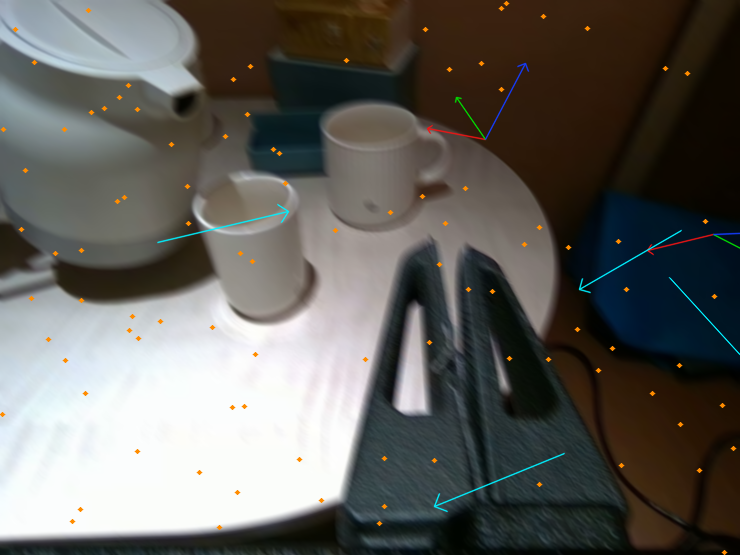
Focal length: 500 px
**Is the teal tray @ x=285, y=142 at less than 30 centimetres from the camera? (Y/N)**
N.

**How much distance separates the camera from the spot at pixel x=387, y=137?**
50.8 centimetres.

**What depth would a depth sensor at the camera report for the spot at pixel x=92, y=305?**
44.9 centimetres.

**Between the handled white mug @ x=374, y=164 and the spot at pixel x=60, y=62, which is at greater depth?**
The handled white mug @ x=374, y=164.

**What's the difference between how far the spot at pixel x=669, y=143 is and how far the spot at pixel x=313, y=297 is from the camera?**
27.6 centimetres.

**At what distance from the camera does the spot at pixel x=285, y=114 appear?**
58.1 centimetres.

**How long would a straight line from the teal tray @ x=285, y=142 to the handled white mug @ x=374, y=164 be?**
19.9 centimetres.

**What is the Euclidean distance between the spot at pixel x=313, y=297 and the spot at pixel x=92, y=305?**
18.9 centimetres.

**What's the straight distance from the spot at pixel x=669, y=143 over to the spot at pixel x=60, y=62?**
76.2 centimetres.

